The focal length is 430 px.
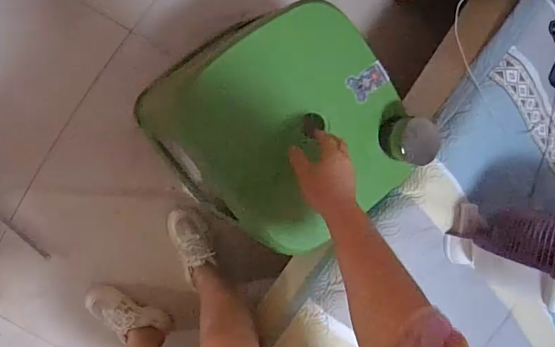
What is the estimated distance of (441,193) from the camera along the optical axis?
0.67 metres

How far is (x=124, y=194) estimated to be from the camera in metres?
0.97

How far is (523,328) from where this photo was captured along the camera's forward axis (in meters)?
0.80

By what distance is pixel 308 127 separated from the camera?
600mm

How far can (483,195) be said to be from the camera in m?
0.70

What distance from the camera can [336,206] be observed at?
44.4cm

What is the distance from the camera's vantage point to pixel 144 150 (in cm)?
98.5

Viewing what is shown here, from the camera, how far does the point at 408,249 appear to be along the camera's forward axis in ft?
2.27
